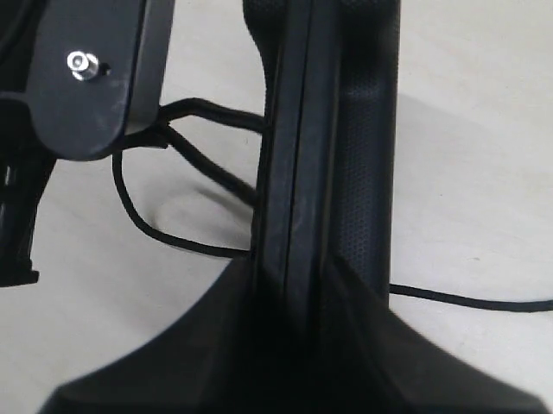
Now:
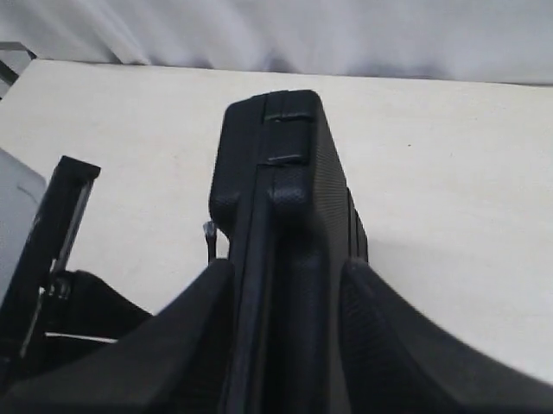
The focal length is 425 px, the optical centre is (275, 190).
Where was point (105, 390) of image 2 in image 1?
on the gripper
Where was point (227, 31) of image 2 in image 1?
out of view
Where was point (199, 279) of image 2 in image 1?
on the gripper
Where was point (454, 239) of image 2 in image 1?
[535, 113]
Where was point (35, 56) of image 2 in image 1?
out of view
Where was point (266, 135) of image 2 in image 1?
out of view
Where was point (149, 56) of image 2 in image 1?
out of view
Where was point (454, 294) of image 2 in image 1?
[523, 173]
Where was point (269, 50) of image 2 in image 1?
out of view
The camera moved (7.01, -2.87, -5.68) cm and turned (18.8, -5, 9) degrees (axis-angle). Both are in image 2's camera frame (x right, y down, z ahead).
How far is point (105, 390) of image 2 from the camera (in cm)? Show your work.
Match in image 1: it moves with the camera, so can't triangulate
Depth ≈ 5.5 cm
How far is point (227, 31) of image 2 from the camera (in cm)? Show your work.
Match in image 1: out of view, so can't triangulate
Depth ≈ 54.2 cm
